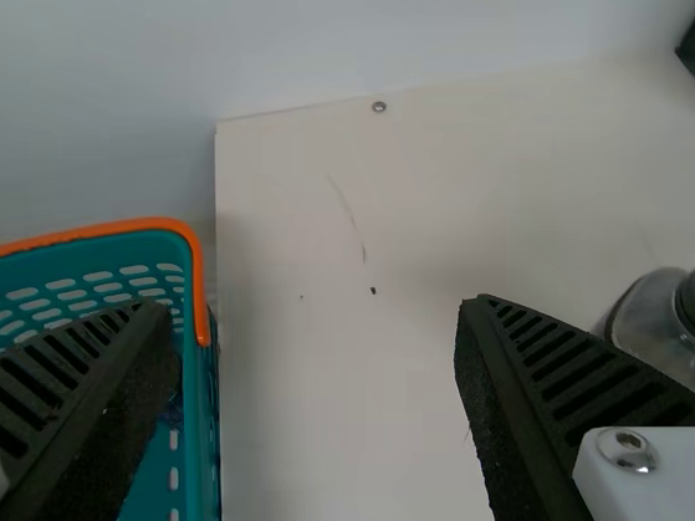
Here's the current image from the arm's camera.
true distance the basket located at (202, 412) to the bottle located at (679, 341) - 26.2 centimeters
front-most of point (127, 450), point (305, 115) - point (127, 450)
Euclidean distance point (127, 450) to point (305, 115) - 45.0 centimeters
